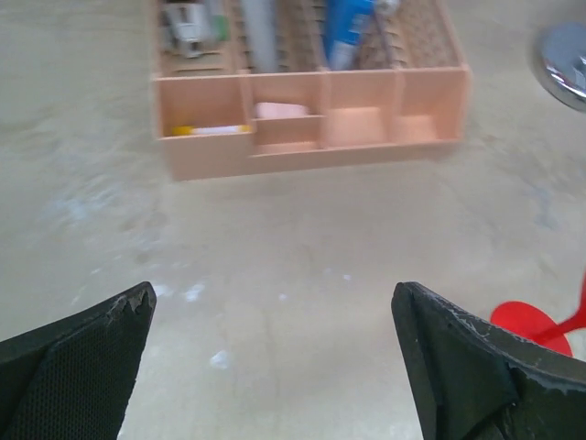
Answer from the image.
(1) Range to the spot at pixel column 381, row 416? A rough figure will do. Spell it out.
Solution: fifteen inches
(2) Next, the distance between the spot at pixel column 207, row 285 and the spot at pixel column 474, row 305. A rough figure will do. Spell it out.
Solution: eleven inches
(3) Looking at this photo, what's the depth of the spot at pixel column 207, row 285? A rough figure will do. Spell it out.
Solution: fifteen inches
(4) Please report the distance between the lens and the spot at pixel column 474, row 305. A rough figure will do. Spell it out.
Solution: seventeen inches
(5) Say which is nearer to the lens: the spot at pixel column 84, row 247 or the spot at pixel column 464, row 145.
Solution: the spot at pixel column 84, row 247
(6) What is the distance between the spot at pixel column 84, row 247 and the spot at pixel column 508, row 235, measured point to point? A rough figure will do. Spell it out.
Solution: eighteen inches
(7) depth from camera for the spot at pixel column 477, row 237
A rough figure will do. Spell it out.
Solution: eighteen inches
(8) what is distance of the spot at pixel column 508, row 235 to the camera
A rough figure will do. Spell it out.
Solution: eighteen inches
